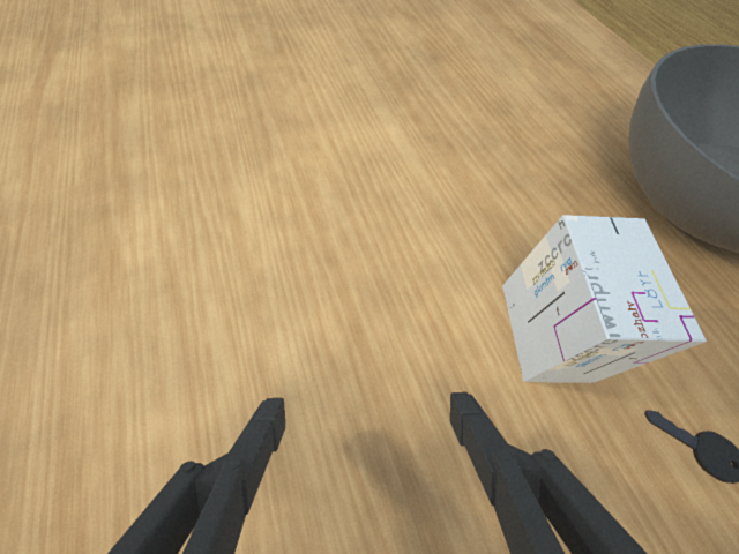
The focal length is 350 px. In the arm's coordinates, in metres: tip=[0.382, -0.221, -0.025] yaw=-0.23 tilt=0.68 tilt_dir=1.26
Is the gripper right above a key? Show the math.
Key: at (704, 448)
Going straight down, the gripper lands at: (363, 420)
Offset right in the image: about 0.194 m
Offset up in the image: about -0.019 m
Image right, in the arm's axes = (cos(yaw), sin(yaw)) = (cos(-0.23), sin(-0.23)) = (0.974, -0.228)
Image up, in the arm's axes = (-sin(yaw), cos(yaw)) = (0.228, 0.974)
Move = offset right * image right + offset up * image up = 0.194 * (0.974, -0.228) + (-0.019) * (0.228, 0.974) = (0.185, -0.063) m
Goal = tip + move = (0.382, -0.221) + (0.185, -0.063) = (0.567, -0.284) m
Distance to move = sqrt(0.185^2 + (-0.063)^2) = 0.195 m
Lined up (within 0.02 m)? 0.195 >= 0.02, so no
